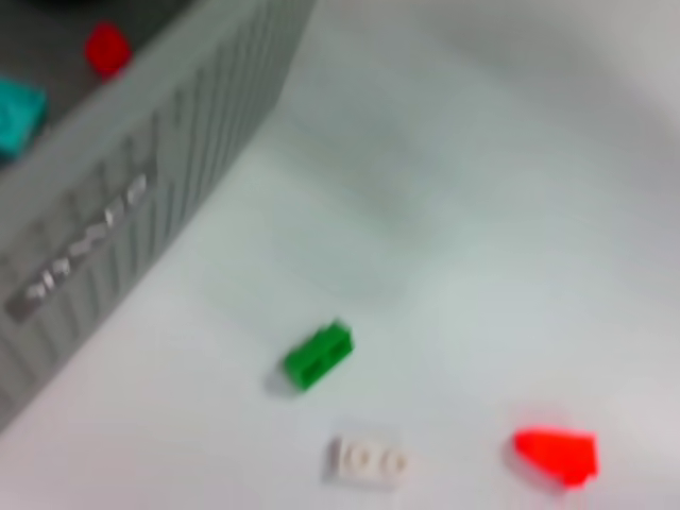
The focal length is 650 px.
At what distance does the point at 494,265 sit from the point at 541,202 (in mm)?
52

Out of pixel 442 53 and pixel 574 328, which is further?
pixel 442 53

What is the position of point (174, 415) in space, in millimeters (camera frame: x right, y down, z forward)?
(-63, 63, 260)

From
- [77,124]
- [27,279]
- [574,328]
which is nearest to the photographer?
[77,124]

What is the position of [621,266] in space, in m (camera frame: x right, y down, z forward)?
(0.155, 0.004, 0.351)

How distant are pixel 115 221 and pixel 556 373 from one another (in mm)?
224

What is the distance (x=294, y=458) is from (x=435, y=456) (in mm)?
63

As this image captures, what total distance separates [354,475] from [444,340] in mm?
79

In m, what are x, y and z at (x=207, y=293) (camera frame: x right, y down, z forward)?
(-0.055, 0.015, 0.283)

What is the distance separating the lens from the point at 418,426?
0.940 ft

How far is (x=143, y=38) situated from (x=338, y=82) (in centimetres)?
10.1

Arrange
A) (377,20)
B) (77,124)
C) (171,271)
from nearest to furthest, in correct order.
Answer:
1. (77,124)
2. (171,271)
3. (377,20)

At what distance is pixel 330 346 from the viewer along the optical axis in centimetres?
27.8

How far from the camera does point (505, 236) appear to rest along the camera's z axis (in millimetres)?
338

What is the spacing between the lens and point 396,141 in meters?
0.344

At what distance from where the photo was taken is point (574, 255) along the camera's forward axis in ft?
1.133

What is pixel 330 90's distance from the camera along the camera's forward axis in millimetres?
345

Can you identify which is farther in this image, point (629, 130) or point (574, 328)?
point (629, 130)

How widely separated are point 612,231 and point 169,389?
249mm

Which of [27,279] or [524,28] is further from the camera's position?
[524,28]

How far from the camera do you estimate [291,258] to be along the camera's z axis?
301mm

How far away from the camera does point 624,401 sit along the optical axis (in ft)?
1.048

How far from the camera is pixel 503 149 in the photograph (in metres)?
0.361
